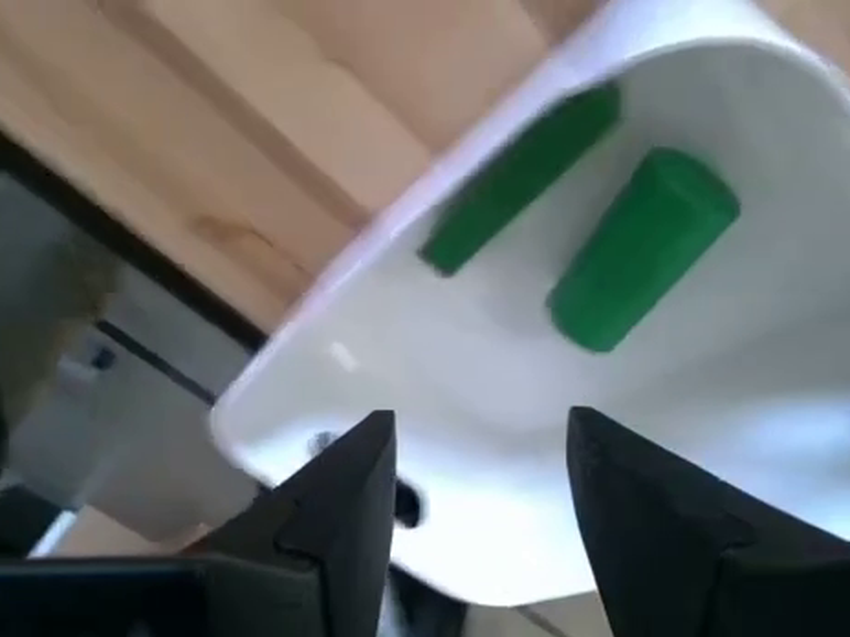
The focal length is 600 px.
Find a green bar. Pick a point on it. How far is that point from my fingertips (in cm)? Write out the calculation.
Where the fingertips would meet: at (488, 434), depth ≈ 10.9 cm
Green bar: at (673, 211), depth ≈ 16.9 cm
Forward = object depth - fingertip depth = 16.9 - 10.9 = 6.0 cm
Right of the fingertips ≈ 5.8 cm
Down from the fingertips ≈ -5.3 cm
Straight-line distance = √(forward² + right² + down²) = √(6.0² + 5.8² + (-5.3)²) = 9.9 cm
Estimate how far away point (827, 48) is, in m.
0.150
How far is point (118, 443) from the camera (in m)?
1.934
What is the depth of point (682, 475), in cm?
7.7
